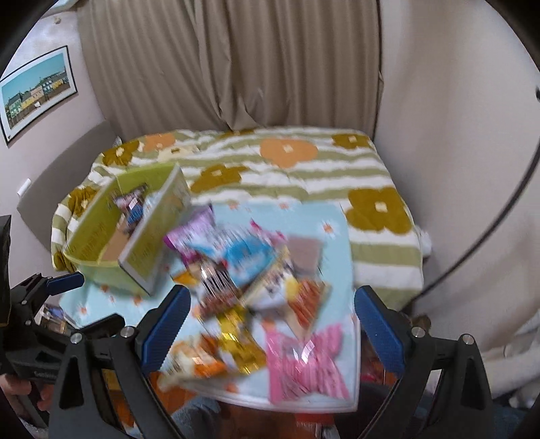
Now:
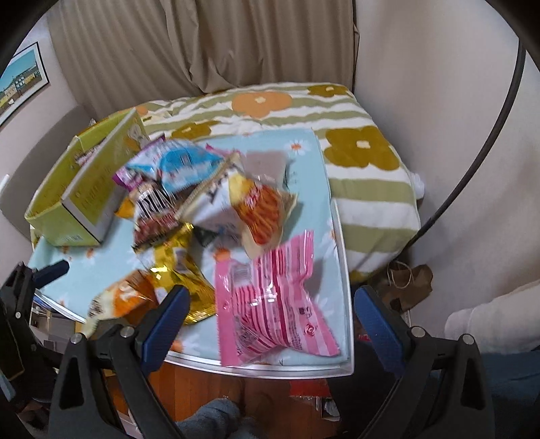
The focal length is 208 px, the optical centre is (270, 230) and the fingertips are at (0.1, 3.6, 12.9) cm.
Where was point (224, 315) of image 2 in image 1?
[274, 371]
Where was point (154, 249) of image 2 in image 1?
[218, 321]
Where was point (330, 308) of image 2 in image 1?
[346, 369]
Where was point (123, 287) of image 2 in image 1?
[200, 354]
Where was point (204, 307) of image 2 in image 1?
[256, 363]
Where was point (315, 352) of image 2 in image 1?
[335, 396]
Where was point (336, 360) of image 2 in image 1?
[347, 401]
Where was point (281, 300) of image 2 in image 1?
[318, 367]
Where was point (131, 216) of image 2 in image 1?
[189, 285]
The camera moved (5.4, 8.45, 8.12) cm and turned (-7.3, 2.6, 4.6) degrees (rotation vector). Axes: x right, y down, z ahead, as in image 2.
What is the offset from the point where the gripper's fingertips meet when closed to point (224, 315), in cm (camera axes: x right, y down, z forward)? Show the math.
Match in image 1: (274, 371)
Lens distortion: too large to triangulate
Estimated depth ≈ 19.0 cm
Right of the camera ≈ -4.6 cm
Down from the camera ≈ 8.4 cm
Offset = (right, down, depth) − fingertips = (-4.6, 8.4, 19.0) − (0.1, 3.6, 12.9) = (-4.7, 4.8, 6.1) cm
Is that point where the fingertips would close? no
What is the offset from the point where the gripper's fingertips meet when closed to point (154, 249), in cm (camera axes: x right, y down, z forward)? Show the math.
Match in image 1: (218, 321)
Lens distortion: too large to triangulate
Estimated depth ≈ 21.4 cm
Right of the camera ≈ -13.5 cm
Down from the camera ≈ 2.3 cm
Offset = (right, down, depth) − fingertips = (-13.5, 2.3, 21.4) − (0.1, 3.6, 12.9) = (-13.6, -1.3, 8.5) cm
Is that point where the fingertips would close? no
